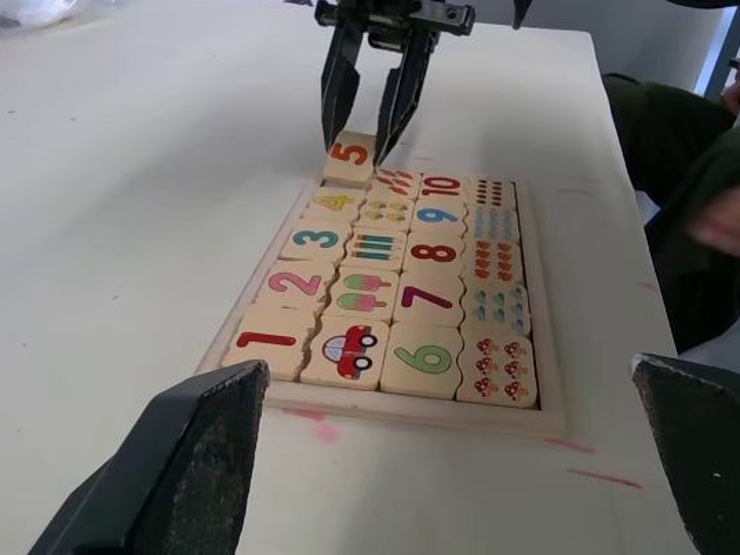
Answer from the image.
**Question:** Check whether the width of the small tile at 420,367 is under 7 cm. Answer in JSON.
**Answer:** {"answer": true}

**Question:** From where this photo was taken, how far away is the puzzle board at 393,305 (cm)? Round it. Answer in JSON.
**Answer:** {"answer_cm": 23}

